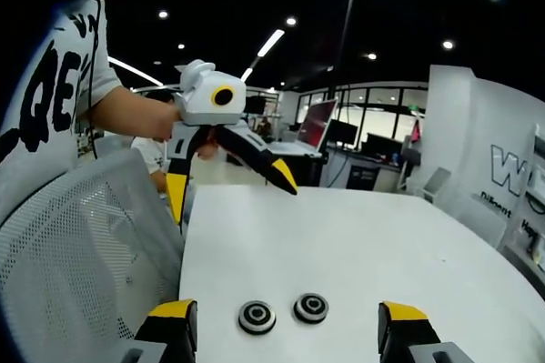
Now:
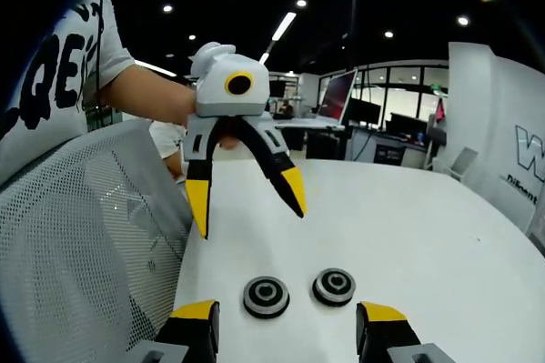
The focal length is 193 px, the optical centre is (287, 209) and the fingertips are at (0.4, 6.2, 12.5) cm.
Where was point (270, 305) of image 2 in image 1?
[260, 324]
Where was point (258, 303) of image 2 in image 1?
[251, 322]
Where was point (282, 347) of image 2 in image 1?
[272, 357]
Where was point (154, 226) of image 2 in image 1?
[137, 241]
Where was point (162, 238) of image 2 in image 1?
[144, 254]
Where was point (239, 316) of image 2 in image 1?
[235, 332]
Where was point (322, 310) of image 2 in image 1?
[302, 327]
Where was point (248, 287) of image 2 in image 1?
[243, 310]
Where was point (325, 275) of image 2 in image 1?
[304, 298]
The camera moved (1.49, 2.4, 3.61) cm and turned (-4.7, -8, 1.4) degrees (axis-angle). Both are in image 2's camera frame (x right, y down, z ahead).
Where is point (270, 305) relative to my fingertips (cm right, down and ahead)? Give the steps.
In image 1: (260, 324)
Lens distortion: too large to triangulate
Depth ≈ 15.3 cm
Right of the camera ≈ -1.5 cm
Down from the camera ≈ 8.4 cm
Offset = (right, down, depth) - fingertips = (-1.5, 8.4, 15.3) - (0.4, 6.2, 12.5) = (-1.9, 2.2, 2.8) cm
Between the fingers? no
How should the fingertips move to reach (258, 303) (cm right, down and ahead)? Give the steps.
In image 1: (251, 322)
Lens distortion: too large to triangulate
Depth ≈ 15.4 cm
Right of the camera ≈ -2.5 cm
Down from the camera ≈ 8.2 cm
Offset = (right, down, depth) - fingertips = (-2.5, 8.2, 15.4) - (0.4, 6.2, 12.5) = (-2.9, 2.0, 2.9) cm
Between the fingers? no
